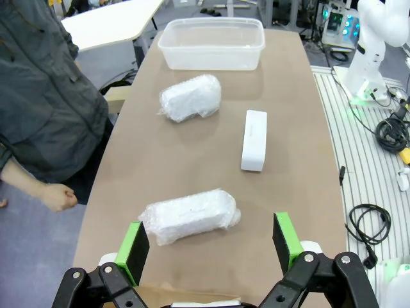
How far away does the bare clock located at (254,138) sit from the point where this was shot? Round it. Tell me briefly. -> Along the camera's viewing axis, the bare clock located at (254,138) is 48 cm out.
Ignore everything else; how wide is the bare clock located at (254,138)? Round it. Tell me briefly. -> The bare clock located at (254,138) measures 5 cm across.
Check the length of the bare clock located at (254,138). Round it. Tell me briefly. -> The maximum extent of the bare clock located at (254,138) is roughly 14 cm.
